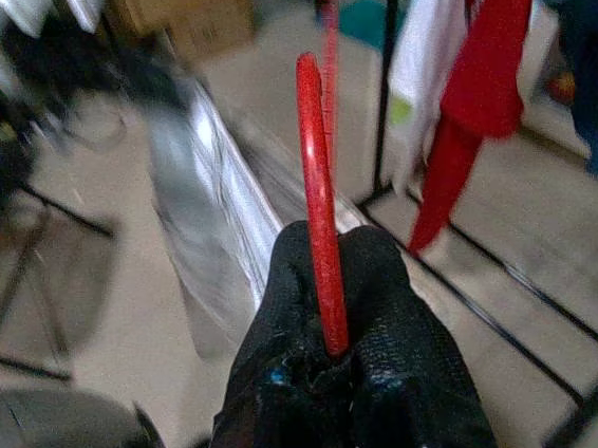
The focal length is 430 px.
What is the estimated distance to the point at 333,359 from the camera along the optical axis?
6.3 cm

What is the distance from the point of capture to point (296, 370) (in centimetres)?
5.9

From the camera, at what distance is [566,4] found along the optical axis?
491 mm

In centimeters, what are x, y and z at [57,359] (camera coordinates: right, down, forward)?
(-52.3, 29.4, 93.5)

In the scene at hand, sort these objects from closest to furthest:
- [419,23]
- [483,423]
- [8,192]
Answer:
[483,423]
[419,23]
[8,192]

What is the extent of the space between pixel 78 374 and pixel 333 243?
1.02m

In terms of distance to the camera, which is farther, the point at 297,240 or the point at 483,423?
the point at 297,240

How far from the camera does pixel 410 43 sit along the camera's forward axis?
60.6 cm

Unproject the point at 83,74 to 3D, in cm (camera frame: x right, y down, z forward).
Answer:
(-10.3, -7.2, 20.5)

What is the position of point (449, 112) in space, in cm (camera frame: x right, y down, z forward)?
(21.1, -15.6, 59.0)

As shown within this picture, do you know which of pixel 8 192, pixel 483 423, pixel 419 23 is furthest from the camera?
pixel 8 192

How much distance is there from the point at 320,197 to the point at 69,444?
1.381 ft

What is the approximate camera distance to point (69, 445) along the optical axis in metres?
0.38

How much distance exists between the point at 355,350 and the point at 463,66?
0.56 m

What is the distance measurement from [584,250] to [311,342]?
116.7 centimetres

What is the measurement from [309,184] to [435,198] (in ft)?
2.30

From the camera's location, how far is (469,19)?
590 mm

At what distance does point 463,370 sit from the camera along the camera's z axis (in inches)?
2.48

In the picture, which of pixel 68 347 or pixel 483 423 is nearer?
pixel 483 423

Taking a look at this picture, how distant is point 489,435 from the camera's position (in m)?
0.06

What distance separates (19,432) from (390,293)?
389 mm

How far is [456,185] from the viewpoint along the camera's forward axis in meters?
0.69

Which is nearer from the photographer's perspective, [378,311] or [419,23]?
[378,311]
